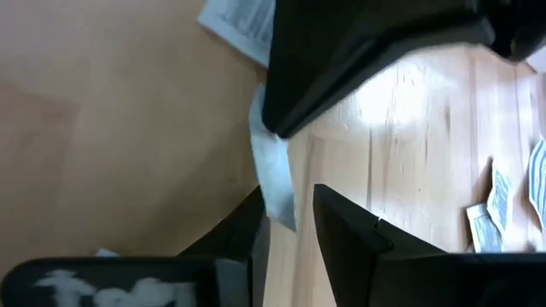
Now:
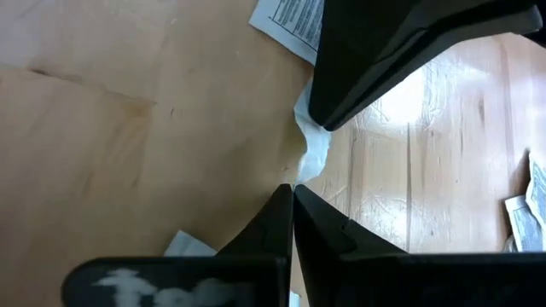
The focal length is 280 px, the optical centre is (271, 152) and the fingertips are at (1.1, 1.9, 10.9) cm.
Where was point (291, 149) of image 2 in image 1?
[239, 159]
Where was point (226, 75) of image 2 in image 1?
[167, 78]
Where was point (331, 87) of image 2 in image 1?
[281, 93]
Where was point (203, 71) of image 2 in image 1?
[139, 72]
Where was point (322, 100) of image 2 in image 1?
[275, 106]
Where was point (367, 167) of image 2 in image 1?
[324, 175]
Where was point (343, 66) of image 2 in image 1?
[291, 71]
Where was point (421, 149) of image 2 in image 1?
[383, 157]
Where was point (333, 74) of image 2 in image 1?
[283, 79]
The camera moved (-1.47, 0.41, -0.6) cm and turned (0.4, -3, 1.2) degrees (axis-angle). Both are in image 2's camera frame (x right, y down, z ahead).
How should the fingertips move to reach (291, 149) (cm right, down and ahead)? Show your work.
In image 1: (239, 159)
Lens distortion: small
Corrected for the turn = (239, 159) rotated by (-0.4, 3, -1.2) degrees = (254, 161)
Shift in x = 254 - 291 = -37 px
Pixels from centre = 254 - 271 = -17 px
Depth = (focal length * move right - pixels from centre * move ahead) / shift = (280 * (-1.47) - (-17) * (-0.6)) / (-37) = (-411.6 - 10.2) / (-37) = -421.8 / (-37) = 11.4 cm
Right of the camera = (x - centre x) * depth / focal length = (291 - 271) * 11.4 / 280 = 0.8 cm
Down from the camera = (y - centre y) * depth / focal length = (149 - 152) * 11.4 / 280 = -0.1 cm
From the fingertips = (right, down, depth) - fingertips = (0.8, -0.1, 11.4) - (1.1, 1.9, 10.9) = (-0.3, -2.0, 0.5) cm
Is that point where the fingertips would close? maybe
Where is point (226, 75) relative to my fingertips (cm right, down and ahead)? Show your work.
In image 1: (167, 78)
Lens distortion: small
Corrected for the turn = (167, 78) rotated by (-0.4, 3, -1.2) degrees = (182, 83)
Shift in x = 182 - 226 = -44 px
Pixels from centre = 182 - 271 = -89 px
Depth = (focal length * move right - pixels from centre * move ahead) / shift = (280 * (-1.47) - (-89) * (-0.6)) / (-44) = (-411.6 - 53.4) / (-44) = -465 / (-44) = 10.6 cm
Right of the camera = (x - centre x) * depth / focal length = (226 - 271) * 10.6 / 280 = -1.7 cm
Down from the camera = (y - centre y) * depth / focal length = (75 - 152) * 10.6 / 280 = -2.9 cm
From the fingertips = (right, down, depth) - fingertips = (-1.7, -2.9, 10.6) - (1.1, 1.9, 10.9) = (-2.8, -4.8, -0.3) cm
Is that point where the fingertips would close? no
